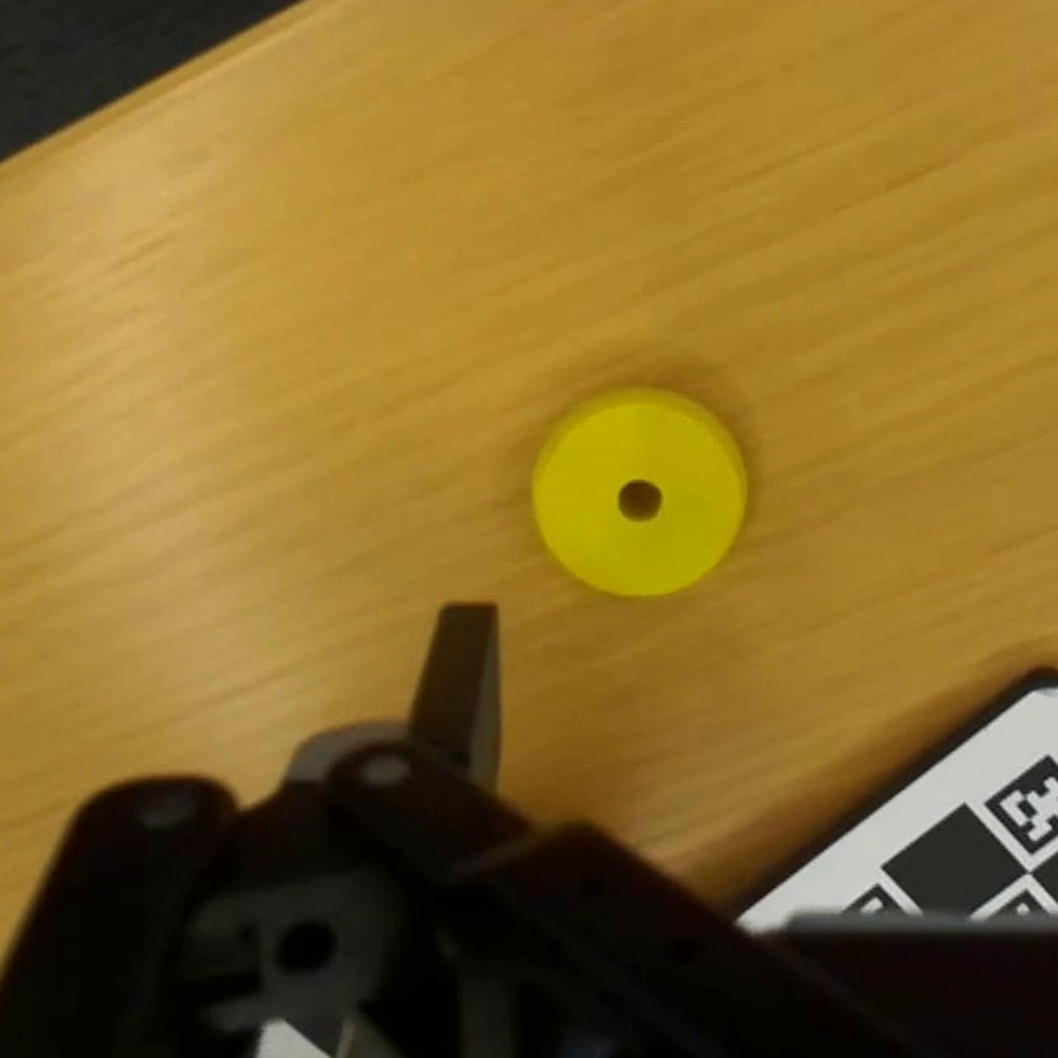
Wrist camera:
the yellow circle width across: 0.036 metres.
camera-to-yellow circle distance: 0.204 metres.
